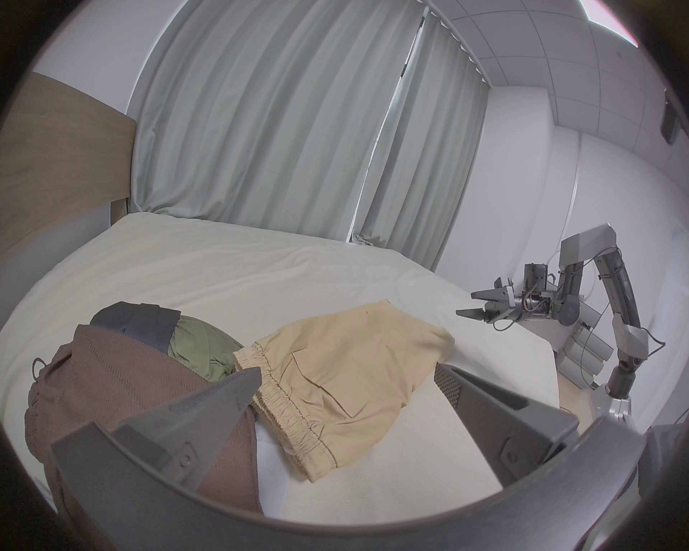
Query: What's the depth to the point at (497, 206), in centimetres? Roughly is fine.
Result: 163 centimetres
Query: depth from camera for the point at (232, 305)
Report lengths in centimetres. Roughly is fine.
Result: 35 centimetres
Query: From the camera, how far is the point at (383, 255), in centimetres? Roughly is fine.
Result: 134 centimetres
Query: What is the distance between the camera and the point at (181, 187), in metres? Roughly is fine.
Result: 0.71 metres
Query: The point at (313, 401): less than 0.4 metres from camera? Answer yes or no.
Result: yes
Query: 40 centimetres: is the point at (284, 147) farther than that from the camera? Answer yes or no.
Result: yes
